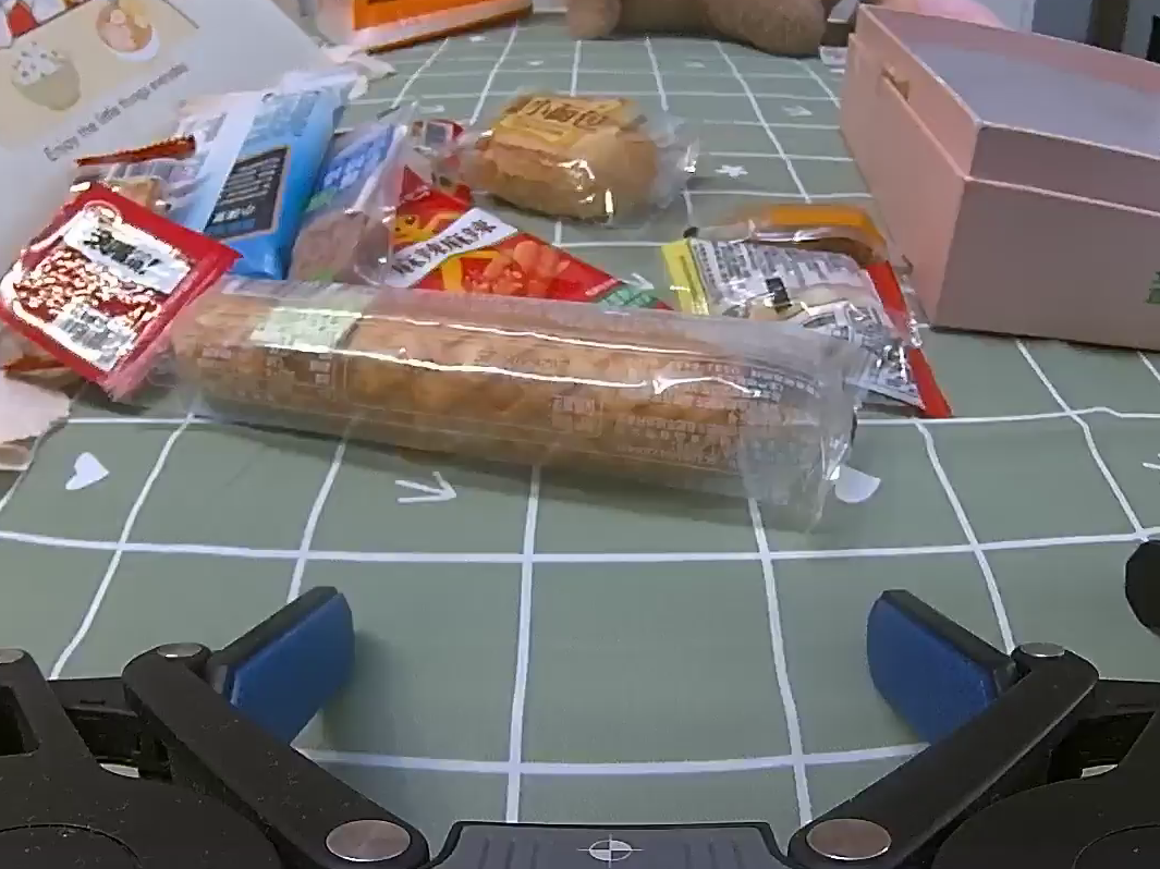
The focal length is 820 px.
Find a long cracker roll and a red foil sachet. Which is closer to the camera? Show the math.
Long cracker roll: pixel (495, 372), depth ~ 17.7 cm
Red foil sachet: pixel (97, 293), depth ~ 21.4 cm
Comparison: 17.7 < 21.4
Closer: long cracker roll
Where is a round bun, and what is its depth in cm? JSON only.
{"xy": [572, 155], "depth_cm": 28.1}
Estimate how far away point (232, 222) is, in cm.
25.8
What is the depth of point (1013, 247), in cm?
22.1
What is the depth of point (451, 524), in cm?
17.7
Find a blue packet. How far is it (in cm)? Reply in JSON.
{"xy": [256, 178], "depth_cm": 27.3}
